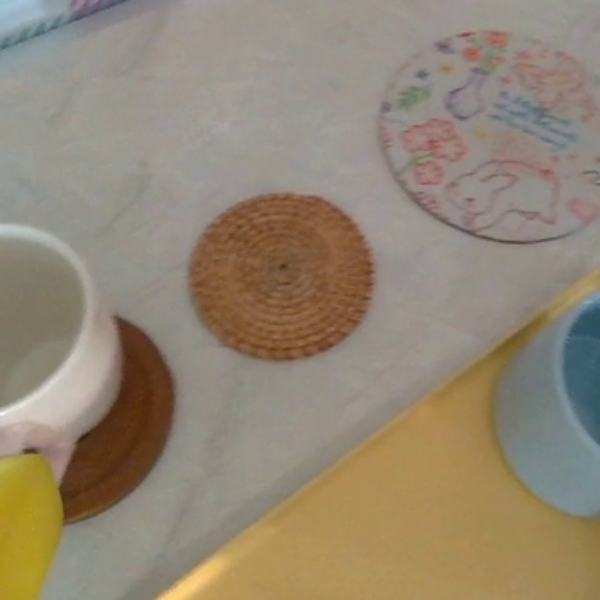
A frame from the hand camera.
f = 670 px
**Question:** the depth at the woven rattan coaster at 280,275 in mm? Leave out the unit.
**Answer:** 390

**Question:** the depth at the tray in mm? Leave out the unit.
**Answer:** 329

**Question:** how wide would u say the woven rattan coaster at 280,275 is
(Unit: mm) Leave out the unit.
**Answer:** 105

